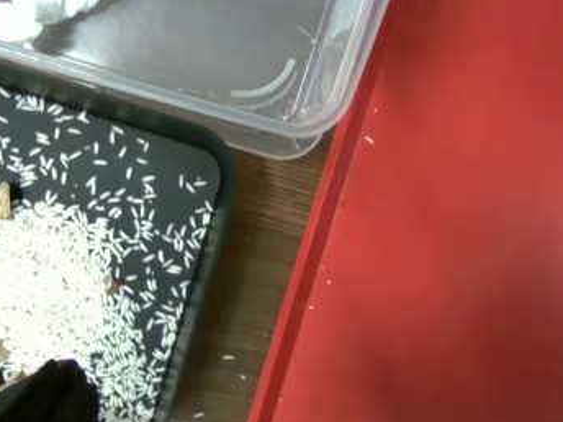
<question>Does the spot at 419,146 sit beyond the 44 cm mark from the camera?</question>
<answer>No</answer>
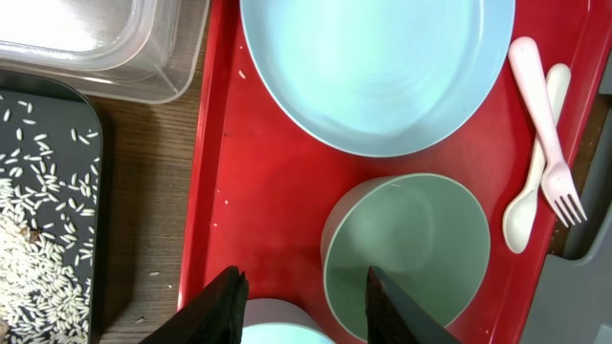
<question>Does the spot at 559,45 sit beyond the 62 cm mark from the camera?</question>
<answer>No</answer>
